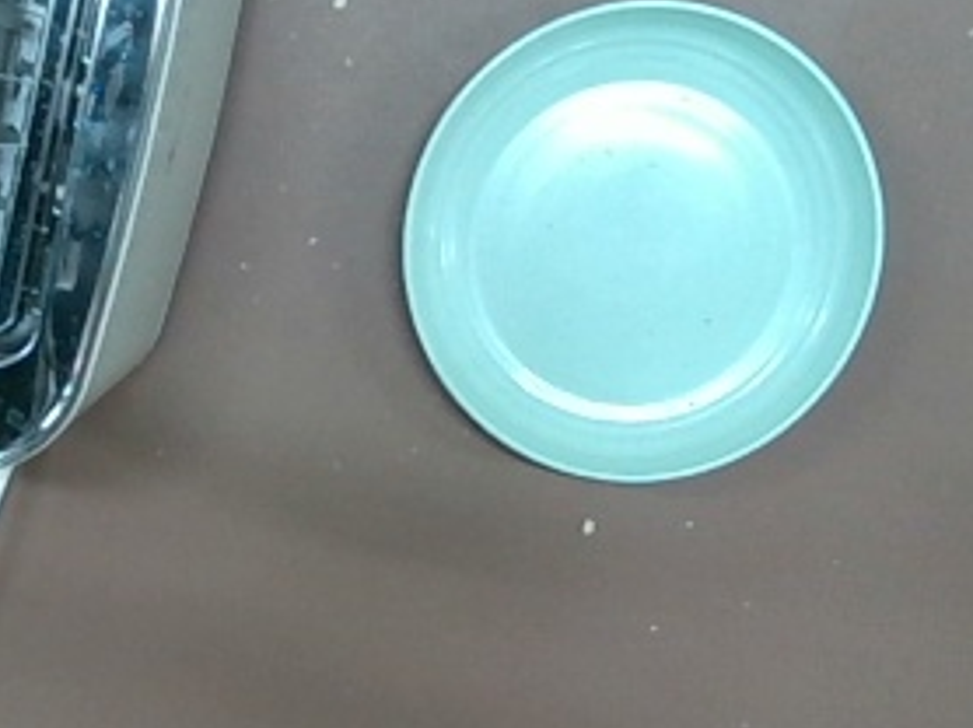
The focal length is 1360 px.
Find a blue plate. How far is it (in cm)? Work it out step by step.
Location: (645, 211)
Endpoints: (642, 1), (642, 481)
Apparent span = 481 - 1 = 480 px
Physical span ≈ 19.9 cm
Depth = focal length × physical span / apparent span = 1360 × 19.9 / 480 = 56.4 cm
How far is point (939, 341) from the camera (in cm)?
59.1
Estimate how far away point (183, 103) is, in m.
0.46
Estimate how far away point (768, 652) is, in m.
0.63
